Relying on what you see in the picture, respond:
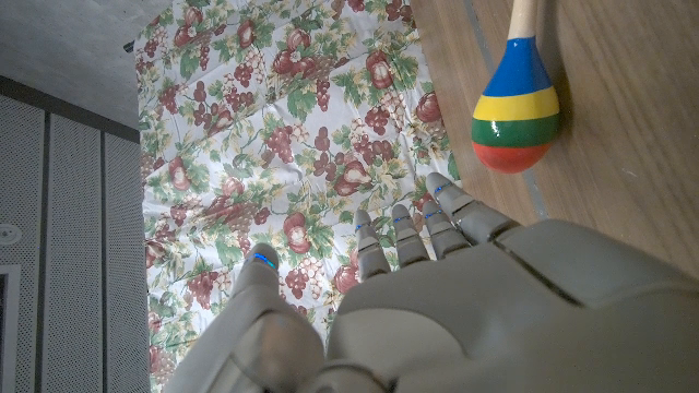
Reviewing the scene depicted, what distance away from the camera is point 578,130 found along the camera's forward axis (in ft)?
0.54

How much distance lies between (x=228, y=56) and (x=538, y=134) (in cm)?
80.2

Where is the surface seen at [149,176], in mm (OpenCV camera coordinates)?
(-597, -88, 717)

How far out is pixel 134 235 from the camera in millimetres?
1276

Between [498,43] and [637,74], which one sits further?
[498,43]

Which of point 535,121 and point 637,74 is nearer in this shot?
point 637,74

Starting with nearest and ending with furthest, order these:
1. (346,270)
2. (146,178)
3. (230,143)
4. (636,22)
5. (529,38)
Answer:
(636,22), (529,38), (346,270), (230,143), (146,178)

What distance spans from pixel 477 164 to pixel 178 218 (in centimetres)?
76.0

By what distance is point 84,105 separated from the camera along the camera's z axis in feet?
3.90

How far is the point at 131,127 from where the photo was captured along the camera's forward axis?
1.40 metres

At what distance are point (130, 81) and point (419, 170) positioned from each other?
1.38 metres

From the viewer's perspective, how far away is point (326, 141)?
0.62m

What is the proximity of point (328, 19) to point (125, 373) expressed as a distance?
158.5 cm

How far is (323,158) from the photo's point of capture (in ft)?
2.03

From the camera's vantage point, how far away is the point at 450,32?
1.183ft

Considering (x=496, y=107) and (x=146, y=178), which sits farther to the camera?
(x=146, y=178)

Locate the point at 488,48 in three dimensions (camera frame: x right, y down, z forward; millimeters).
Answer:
(148, -157, 259)

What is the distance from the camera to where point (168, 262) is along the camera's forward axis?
0.66 meters

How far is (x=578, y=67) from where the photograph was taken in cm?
15.2

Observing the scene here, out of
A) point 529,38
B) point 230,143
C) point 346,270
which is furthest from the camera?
point 230,143

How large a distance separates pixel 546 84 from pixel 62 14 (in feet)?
4.57

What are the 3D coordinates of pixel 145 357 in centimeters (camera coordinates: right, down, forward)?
(-101.1, 67.6, 119.6)

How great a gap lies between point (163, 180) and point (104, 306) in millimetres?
848
